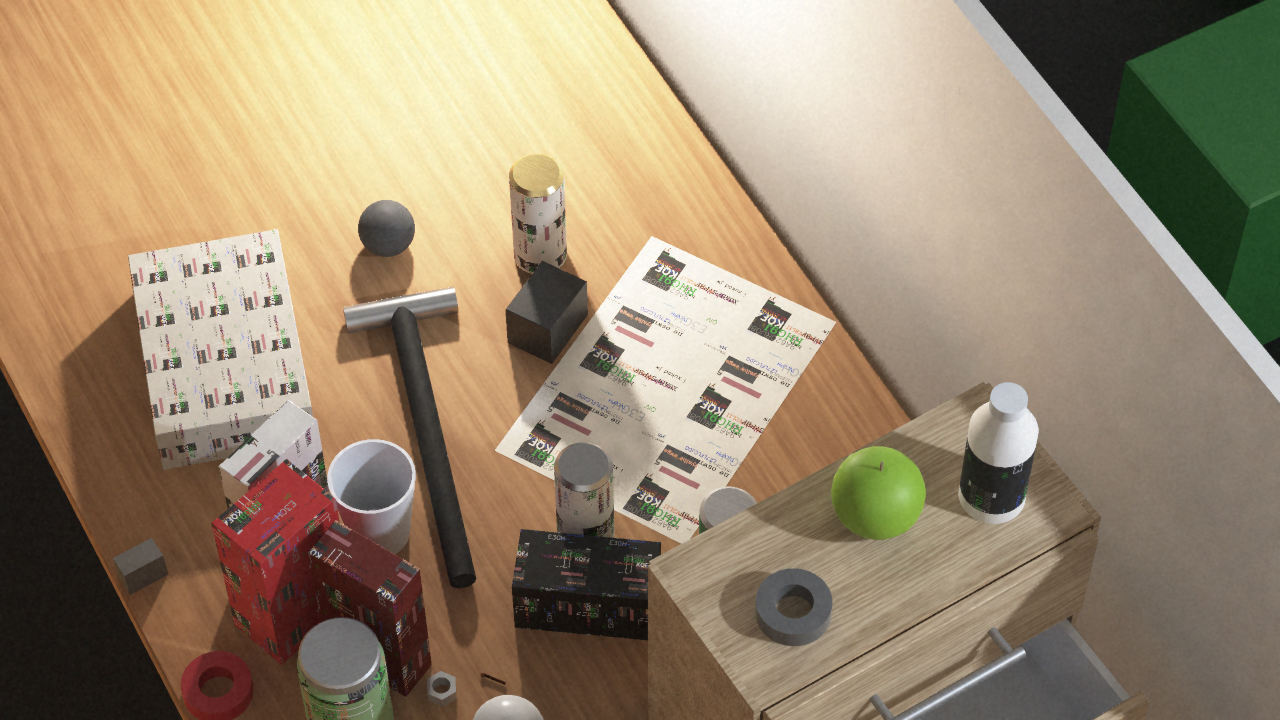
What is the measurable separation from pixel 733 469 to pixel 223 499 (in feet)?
1.582

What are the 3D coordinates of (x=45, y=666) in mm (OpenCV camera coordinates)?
(-716, 369, 3581)

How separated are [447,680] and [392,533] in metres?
0.148

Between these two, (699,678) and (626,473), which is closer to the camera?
(699,678)

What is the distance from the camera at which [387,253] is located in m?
2.936

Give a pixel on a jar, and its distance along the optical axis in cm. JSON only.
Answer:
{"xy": [343, 672], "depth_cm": 253.7}

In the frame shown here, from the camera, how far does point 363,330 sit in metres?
2.902

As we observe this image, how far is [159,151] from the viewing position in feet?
9.979

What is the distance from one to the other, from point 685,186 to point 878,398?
1.045ft

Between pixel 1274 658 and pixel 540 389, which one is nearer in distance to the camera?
pixel 1274 658

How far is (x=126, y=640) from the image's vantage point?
3.601 meters

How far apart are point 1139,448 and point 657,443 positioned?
1.573 ft

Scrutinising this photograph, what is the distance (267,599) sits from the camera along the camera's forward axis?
260.2 cm

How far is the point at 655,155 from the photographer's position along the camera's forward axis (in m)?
3.037

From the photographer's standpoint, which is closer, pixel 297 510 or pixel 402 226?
pixel 297 510

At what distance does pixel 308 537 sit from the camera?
2593 mm

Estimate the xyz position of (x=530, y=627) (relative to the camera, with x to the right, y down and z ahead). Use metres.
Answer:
(-0.100, 0.244, 2.716)

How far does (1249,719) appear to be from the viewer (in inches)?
103.58
